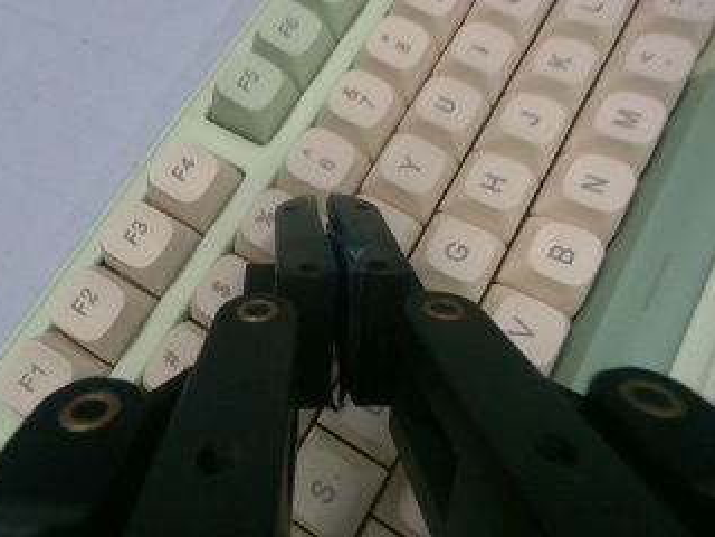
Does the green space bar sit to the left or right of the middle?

Right.

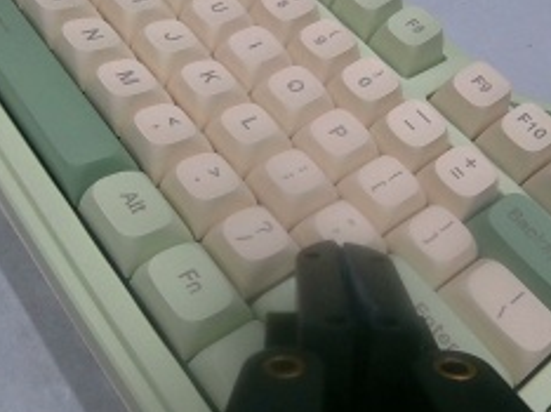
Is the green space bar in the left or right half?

Left.

